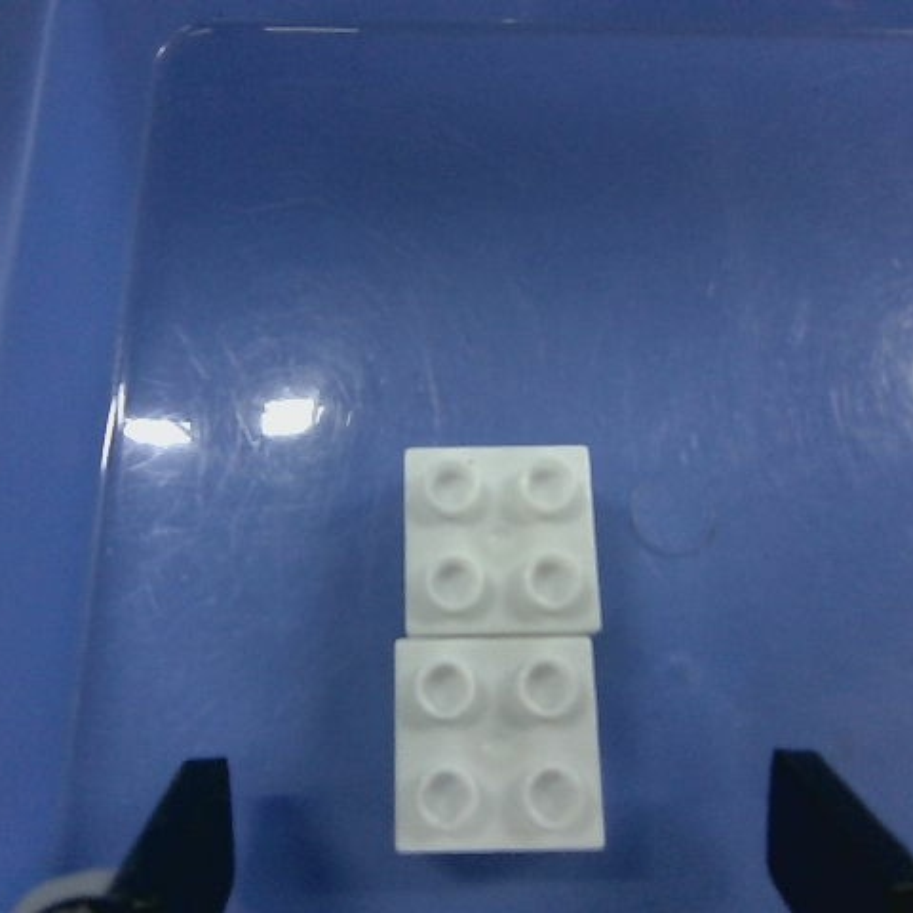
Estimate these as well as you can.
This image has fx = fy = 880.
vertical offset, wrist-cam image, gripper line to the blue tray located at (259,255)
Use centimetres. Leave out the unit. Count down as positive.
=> -9.8
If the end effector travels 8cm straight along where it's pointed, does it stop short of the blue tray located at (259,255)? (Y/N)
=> N
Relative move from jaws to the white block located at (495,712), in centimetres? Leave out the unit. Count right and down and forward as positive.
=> [-0.2, -2.1, -2.1]
